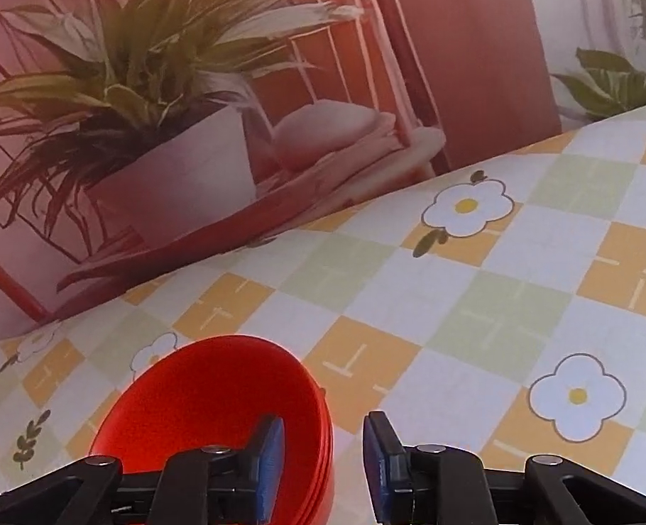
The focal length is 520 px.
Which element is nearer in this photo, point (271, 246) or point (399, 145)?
point (271, 246)

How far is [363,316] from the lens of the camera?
0.950 ft

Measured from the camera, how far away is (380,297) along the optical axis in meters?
0.295

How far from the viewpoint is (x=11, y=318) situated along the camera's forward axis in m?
0.467

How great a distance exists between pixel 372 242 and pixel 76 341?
249mm

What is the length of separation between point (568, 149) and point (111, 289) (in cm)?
41.0

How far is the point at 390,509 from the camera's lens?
91 mm

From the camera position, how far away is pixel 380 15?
1.236 feet

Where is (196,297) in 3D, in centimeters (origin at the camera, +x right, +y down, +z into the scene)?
(-8.8, 2.4, 36.5)

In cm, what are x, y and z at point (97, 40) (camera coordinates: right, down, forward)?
(-15.9, -16.1, 33.2)

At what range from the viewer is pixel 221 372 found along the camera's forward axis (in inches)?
8.87

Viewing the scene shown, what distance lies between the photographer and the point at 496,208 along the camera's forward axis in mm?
307

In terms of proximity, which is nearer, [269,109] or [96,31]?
[96,31]

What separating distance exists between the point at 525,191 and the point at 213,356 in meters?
0.207

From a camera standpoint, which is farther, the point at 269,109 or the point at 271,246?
the point at 269,109

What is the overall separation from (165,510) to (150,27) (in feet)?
1.155

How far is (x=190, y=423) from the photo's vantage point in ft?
0.775

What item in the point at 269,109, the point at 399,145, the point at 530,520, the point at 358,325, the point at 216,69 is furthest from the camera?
the point at 399,145

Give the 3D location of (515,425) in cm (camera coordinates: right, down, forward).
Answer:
(8.3, 6.9, 21.1)

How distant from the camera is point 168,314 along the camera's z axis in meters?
0.363

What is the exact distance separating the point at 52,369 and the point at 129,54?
0.822 feet

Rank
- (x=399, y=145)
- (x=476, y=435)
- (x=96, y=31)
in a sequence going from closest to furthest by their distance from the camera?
(x=476, y=435)
(x=96, y=31)
(x=399, y=145)

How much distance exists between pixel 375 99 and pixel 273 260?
0.557 feet
